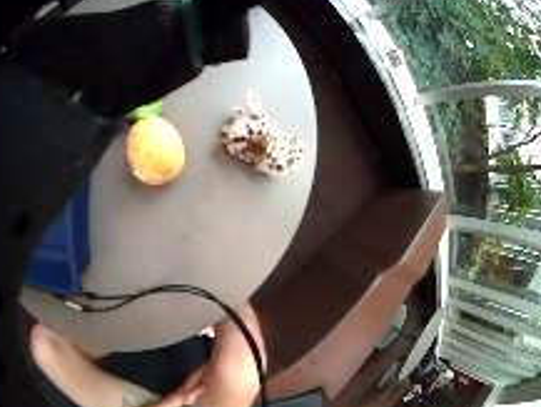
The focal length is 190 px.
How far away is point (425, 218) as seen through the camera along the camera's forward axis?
2.390 feet

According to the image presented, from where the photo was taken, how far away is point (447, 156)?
1.002 meters

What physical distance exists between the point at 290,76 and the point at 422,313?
318.1cm

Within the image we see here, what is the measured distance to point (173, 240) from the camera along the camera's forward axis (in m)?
0.325

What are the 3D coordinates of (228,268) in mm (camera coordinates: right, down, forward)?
(-88, 132, 370)

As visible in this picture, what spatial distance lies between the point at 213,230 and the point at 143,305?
0.211 m

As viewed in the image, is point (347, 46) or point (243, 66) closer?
point (243, 66)

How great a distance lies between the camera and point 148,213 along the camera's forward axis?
11.98 inches

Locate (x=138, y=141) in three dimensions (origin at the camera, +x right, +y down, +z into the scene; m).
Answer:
(-0.185, -0.088, 0.226)

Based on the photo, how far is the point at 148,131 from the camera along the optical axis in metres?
0.229

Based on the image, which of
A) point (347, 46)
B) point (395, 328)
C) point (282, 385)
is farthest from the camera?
point (395, 328)

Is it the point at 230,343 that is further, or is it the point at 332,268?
the point at 332,268

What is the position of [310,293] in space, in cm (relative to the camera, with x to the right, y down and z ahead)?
(17.9, 41.4, 79.6)

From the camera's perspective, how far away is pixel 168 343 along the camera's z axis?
0.316 meters

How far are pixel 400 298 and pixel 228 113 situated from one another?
1.064m

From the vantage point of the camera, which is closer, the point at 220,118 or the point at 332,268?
the point at 220,118

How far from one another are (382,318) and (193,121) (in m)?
1.046

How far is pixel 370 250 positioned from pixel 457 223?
1255 millimetres

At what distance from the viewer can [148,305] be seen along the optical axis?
302 mm

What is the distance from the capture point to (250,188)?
37.8 centimetres

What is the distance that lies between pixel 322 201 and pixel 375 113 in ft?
2.226

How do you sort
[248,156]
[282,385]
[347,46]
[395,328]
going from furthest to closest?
[395,328] → [347,46] → [282,385] → [248,156]

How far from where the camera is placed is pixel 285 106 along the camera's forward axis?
1.282 feet
